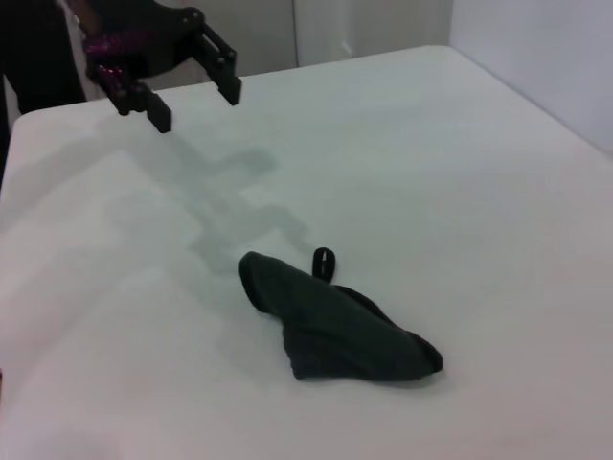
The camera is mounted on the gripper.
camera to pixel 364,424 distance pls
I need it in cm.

36.1 cm

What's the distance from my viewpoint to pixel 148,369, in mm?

399 mm

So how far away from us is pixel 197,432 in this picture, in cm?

36.0 cm

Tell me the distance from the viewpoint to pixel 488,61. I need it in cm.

74.6 cm

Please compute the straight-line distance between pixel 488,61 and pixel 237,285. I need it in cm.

48.0 cm

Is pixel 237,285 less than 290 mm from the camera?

no

